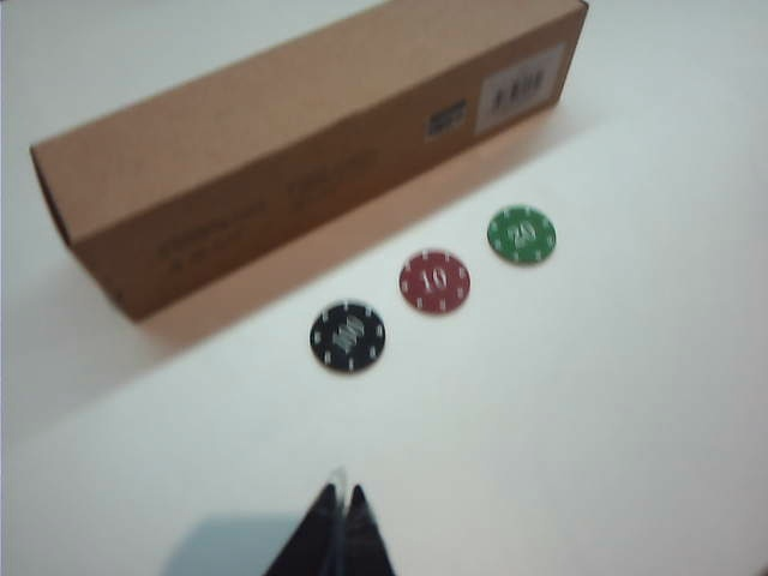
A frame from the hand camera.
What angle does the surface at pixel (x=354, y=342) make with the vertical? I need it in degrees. 89 degrees
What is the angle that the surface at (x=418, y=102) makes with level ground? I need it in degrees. 86 degrees
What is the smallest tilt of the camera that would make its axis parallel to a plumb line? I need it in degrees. 29 degrees
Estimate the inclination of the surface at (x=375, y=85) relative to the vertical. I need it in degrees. 90 degrees
